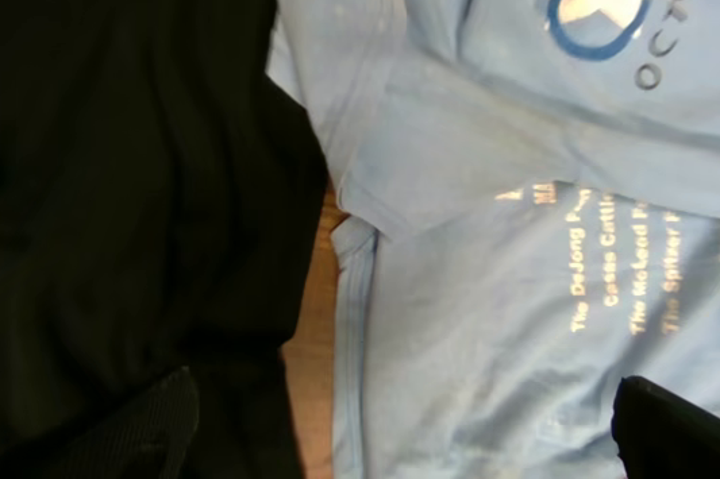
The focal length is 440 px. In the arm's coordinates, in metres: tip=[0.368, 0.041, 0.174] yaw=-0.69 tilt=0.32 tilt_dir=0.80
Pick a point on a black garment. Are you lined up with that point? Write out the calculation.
Black garment: at (150, 169)
Where the gripper would land: (400, 253)
Gap right in the image ≈ -0.136 m
Gap up in the image ≈ 0.050 m
Image right, in the arm's axes = (cos(yaw), sin(yaw)) = (cos(-0.69), sin(-0.69)) = (0.771, -0.637)
Image up, in the arm's axes = (-sin(yaw), cos(yaw)) = (0.637, 0.771)
Move = gap right × image right + gap up × image up = -0.136 × (0.771, -0.637) + 0.050 × (0.637, 0.771) = (-0.073, 0.125) m
Target = tip + move = (0.368, 0.041) + (-0.073, 0.125) = (0.295, 0.166) m
Distance to move = √((-0.073)² + 0.125²) = 0.145 m
Lined up (within 0.02 m)? 0.145 ≥ 0.02, so no
